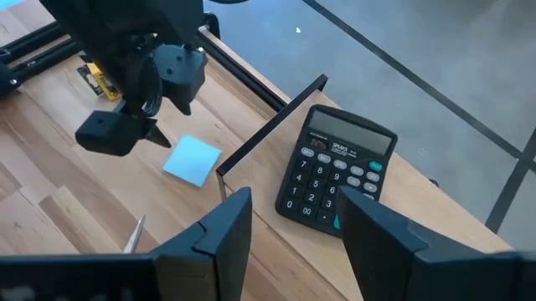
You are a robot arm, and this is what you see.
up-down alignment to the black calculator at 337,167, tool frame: down 8.2 cm
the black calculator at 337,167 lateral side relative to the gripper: right
